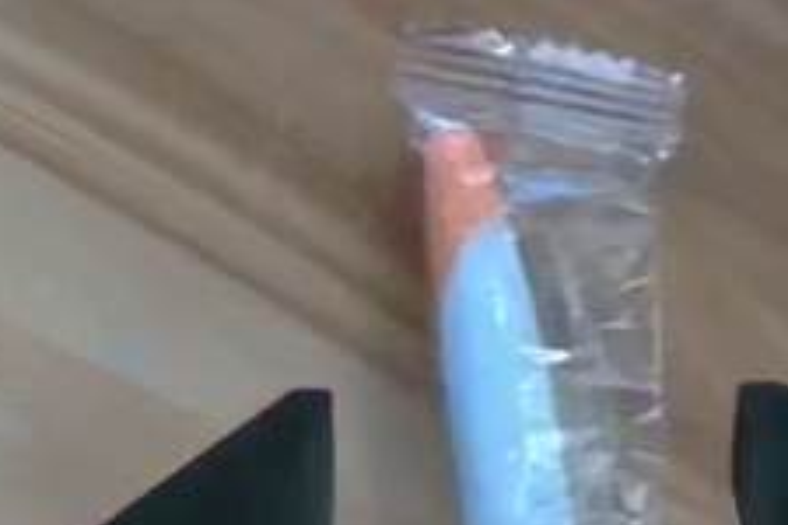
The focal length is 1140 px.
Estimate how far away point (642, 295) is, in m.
0.132
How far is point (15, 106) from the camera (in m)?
0.119
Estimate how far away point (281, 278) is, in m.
0.127
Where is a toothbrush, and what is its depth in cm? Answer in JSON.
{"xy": [513, 481], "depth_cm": 12.8}
